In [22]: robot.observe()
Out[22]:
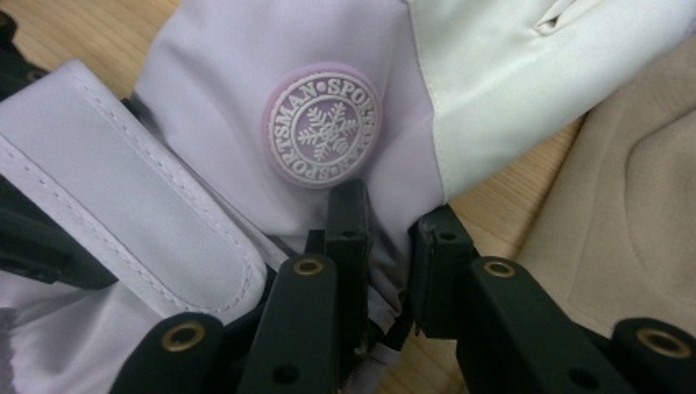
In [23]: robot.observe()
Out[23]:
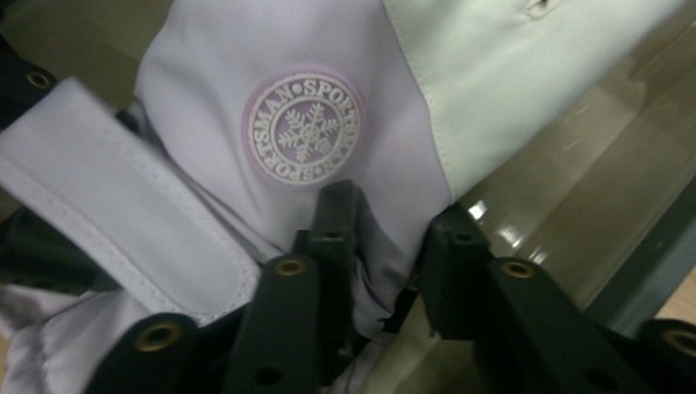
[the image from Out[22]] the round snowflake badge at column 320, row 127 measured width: 0.03 metres
